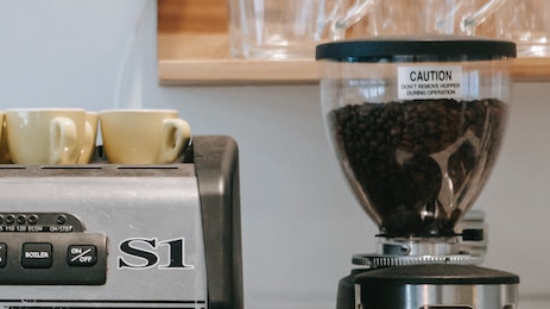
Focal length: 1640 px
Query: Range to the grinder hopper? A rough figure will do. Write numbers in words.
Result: One hundred thirty-one centimetres
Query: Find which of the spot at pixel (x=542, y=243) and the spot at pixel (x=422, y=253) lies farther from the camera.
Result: The spot at pixel (x=542, y=243)
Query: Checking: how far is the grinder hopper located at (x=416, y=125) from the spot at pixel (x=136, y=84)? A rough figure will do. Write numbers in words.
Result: Forty centimetres
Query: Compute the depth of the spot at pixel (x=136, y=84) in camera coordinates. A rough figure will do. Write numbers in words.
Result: One hundred sixty-four centimetres
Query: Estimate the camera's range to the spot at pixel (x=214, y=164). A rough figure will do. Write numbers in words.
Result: One hundred twenty centimetres
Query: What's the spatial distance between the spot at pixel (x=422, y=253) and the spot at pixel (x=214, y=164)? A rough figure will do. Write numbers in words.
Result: Twenty-one centimetres
